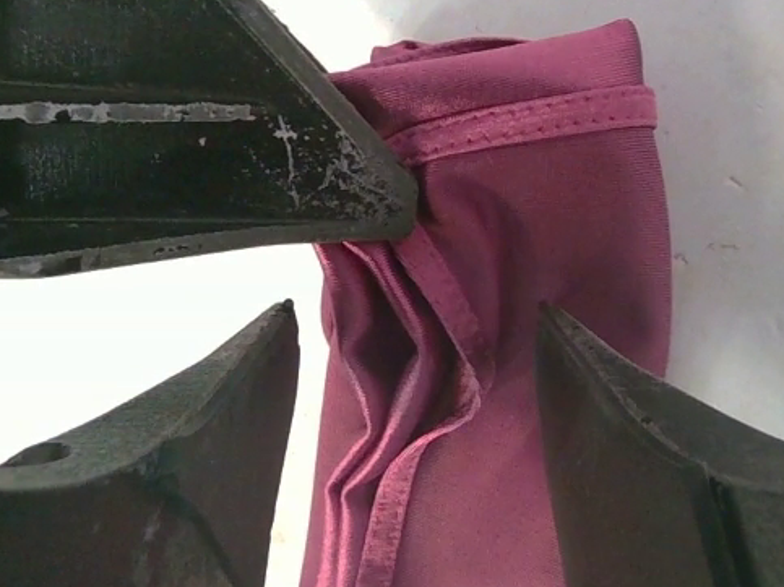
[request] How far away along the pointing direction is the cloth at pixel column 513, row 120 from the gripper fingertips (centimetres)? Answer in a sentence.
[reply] The along-axis distance from the fingertips to the cloth at pixel column 513, row 120 works out to 2 cm.
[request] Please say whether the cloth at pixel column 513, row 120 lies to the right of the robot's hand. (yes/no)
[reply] Yes.
